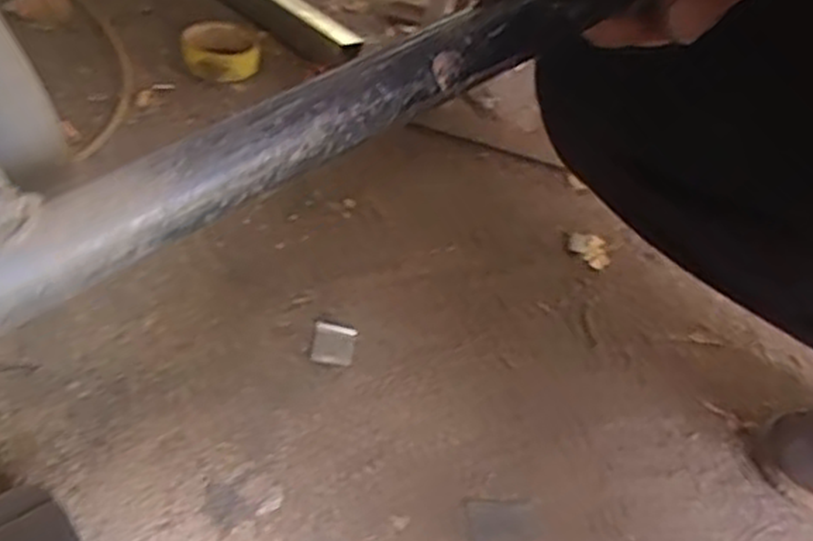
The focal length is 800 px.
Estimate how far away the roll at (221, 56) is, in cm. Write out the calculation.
Edges: (180, 51), (262, 51)
Physical span ≈ 9.7 cm
Apparent span = 262 - 180 = 82 px
Distance from the camera = focal length * physical span / apparent span = 800 * 9.7 / 82 = 94.6 cm
